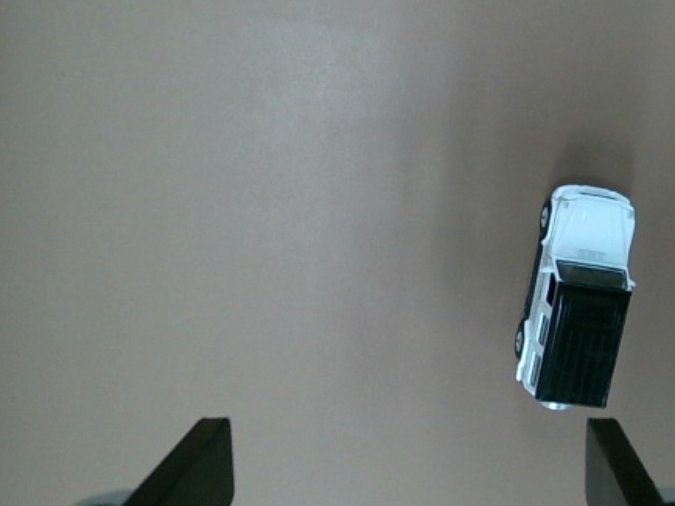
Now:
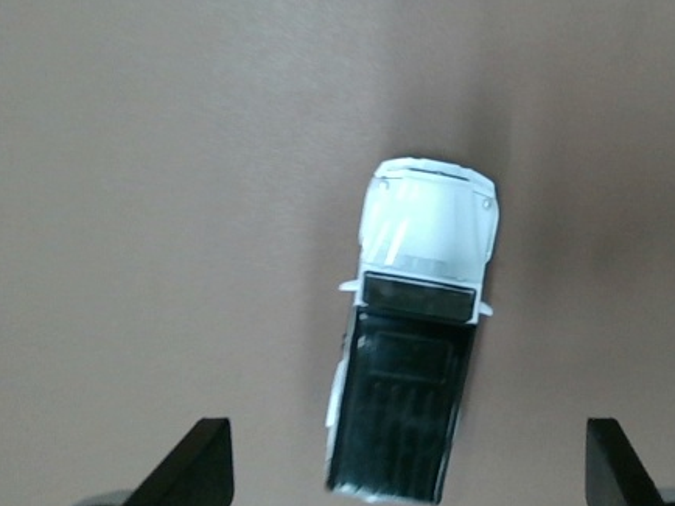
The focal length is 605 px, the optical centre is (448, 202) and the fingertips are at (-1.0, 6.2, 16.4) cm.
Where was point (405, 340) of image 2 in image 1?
[587, 302]
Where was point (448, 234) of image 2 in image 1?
[606, 235]
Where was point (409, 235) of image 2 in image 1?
[581, 236]
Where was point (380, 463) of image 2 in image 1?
[571, 381]
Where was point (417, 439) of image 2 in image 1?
[594, 365]
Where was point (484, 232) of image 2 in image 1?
[628, 233]
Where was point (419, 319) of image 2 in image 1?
[595, 289]
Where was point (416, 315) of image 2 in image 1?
[593, 286]
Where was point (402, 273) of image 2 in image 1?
[578, 260]
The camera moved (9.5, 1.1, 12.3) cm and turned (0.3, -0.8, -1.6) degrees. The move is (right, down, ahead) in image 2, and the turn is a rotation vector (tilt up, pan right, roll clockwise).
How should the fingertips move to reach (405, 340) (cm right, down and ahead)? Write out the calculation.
In image 1: (587, 302)
Lens distortion: small
Corrected for the turn = (587, 302) rotated by (-0.3, 0.8, 1.6) degrees = (593, 310)
Disparity in x = 593 - 405 = 188 px
Pixels from centre = 593 - 448 = 145 px
Depth = (focal length × move right - pixels from centre × move ahead) / disparity = (605 × 9.5 - 145 × 12.3) / 188 = (5747.5 - 1783.5) / 188 = 3964 / 188 = 21.1 cm
Right of the camera = (x - centre x) × depth / focal length = (405 - 448) × 21.1 / 605 = -1.5 cm
Down from the camera = (y - centre y) × depth / focal length = (340 - 202) × 21.1 / 605 = 4.8 cm
From the fingertips = (right, down, depth) - fingertips = (-1.5, 4.8, 21.1) - (-1.0, 6.2, 16.4) = (-0.5, -1.4, 4.7) cm
Is that point where the fingertips would close? no
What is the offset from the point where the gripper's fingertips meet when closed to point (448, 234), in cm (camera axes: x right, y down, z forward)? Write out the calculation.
In image 1: (606, 235)
Lens distortion: small
Corrected for the turn = (606, 235) rotated by (-0.3, 0.8, 1.6) degrees = (614, 243)
Disparity in x = 614 - 448 = 166 px
Pixels from centre = 614 - 448 = 166 px
Depth = (focal length × move right - pixels from centre × move ahead) / disparity = (605 × 9.5 - 166 × 12.3) / 166 = (5747.5 - 2041.8) / 166 = 3705.7 / 166 = 22.3 cm
Right of the camera = (x - centre x) × depth / focal length = (448 - 448) × 22.3 / 605 = 0.0 cm
Down from the camera = (y - centre y) × depth / focal length = (234 - 202) × 22.3 / 605 = 1.2 cm
From the fingertips = (right, down, depth) - fingertips = (0.0, 1.2, 22.3) - (-1.0, 6.2, 16.4) = (1.0, -5.0, 5.9) cm
Is that point where the fingertips would close? no
